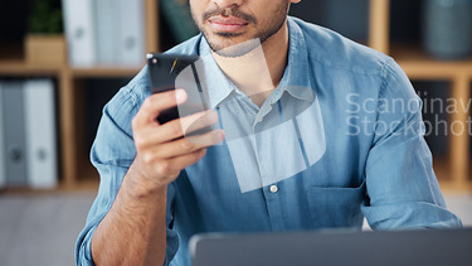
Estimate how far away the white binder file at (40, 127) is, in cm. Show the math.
Edges: (38, 79), (43, 188)
True size ~ 38.5 cm
Size in pixels = sqrt((43 - 38)**2 + (188 - 79)**2) = 109 px
Focal length ~ 870 px
Distance = focal length * true size / size in pixels = 870 * 38.5 / 109 = 307.3 cm
